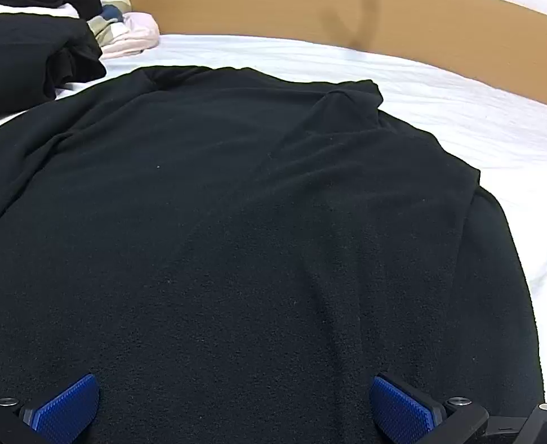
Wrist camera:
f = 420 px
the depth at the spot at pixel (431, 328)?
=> Roughly 17.5 cm.
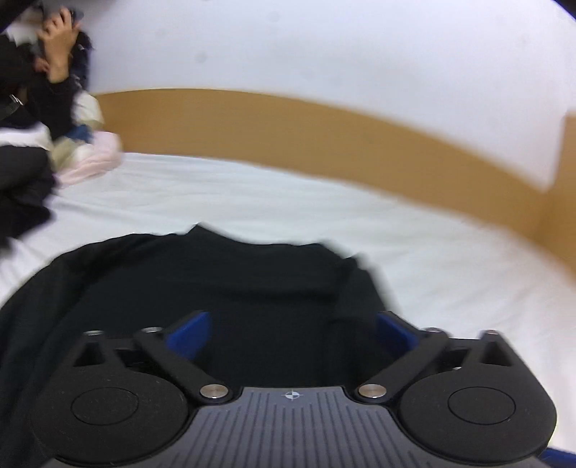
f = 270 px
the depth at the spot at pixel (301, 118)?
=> Roughly 55.1 cm.
